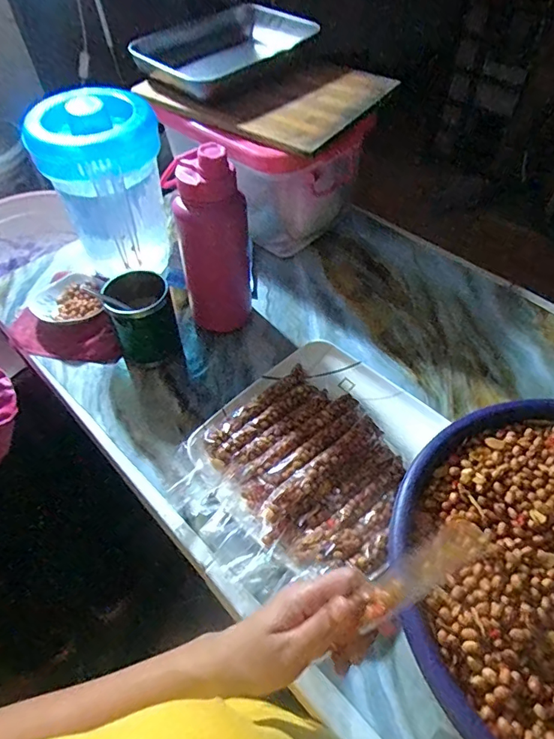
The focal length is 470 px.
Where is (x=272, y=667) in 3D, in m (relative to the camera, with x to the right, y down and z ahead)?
(-0.003, 0.198, 0.315)

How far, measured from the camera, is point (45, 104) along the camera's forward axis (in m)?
0.63

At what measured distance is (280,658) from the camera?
1.036ft

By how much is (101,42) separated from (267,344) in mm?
1211

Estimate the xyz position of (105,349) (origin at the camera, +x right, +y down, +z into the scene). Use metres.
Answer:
(-0.242, -0.028, 0.667)

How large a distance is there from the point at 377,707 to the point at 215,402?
1.210 feet

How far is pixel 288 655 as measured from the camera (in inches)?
12.40

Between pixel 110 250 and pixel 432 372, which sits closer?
pixel 432 372

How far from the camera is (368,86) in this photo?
68.9cm

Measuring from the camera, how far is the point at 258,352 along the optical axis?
676mm

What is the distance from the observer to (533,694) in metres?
0.34

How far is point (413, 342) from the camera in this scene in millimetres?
676

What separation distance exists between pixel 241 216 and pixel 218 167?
83mm

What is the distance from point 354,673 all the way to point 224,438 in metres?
0.27

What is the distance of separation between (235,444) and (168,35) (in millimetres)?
649

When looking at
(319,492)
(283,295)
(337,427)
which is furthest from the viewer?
(283,295)

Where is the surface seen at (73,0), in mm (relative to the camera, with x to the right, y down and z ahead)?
(-534, -967, 1243)

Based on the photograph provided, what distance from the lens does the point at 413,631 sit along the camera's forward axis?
1.197 ft

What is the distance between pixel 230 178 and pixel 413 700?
21.83 inches

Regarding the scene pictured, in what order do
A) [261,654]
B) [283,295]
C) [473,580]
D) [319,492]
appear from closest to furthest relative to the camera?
1. [261,654]
2. [473,580]
3. [319,492]
4. [283,295]

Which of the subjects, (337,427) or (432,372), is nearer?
(337,427)

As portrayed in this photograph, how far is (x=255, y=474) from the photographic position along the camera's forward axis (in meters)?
0.53

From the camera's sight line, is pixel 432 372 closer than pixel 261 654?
No
